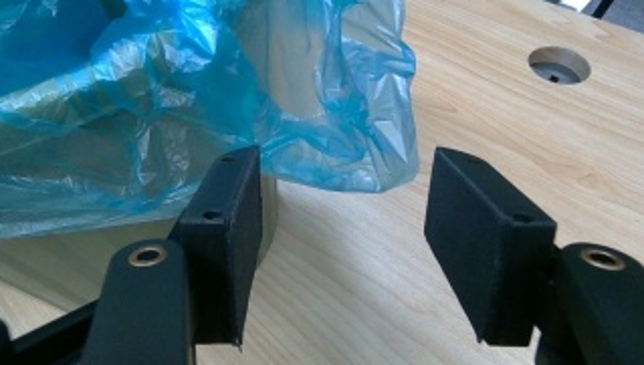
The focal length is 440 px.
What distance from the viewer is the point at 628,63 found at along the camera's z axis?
38.0cm

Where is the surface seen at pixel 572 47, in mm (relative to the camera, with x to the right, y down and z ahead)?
(222, -121, 394)

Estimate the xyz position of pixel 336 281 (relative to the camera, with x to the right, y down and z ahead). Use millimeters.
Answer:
(8, 61, 273)

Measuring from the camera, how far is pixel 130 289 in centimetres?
6.0

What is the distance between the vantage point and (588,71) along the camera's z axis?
0.375 meters

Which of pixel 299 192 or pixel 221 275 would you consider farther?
pixel 299 192

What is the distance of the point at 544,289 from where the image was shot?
0.074 m

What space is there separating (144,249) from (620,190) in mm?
331

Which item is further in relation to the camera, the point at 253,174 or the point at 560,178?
the point at 560,178

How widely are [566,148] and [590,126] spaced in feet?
0.109

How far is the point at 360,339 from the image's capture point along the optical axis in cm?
25.2

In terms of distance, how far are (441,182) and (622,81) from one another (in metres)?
0.357

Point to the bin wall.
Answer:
(267,210)

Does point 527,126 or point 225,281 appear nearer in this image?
point 225,281

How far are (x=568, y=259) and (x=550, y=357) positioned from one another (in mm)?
15

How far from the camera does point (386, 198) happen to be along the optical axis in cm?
30.7

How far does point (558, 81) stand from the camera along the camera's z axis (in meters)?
0.373

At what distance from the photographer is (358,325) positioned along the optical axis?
0.842 ft
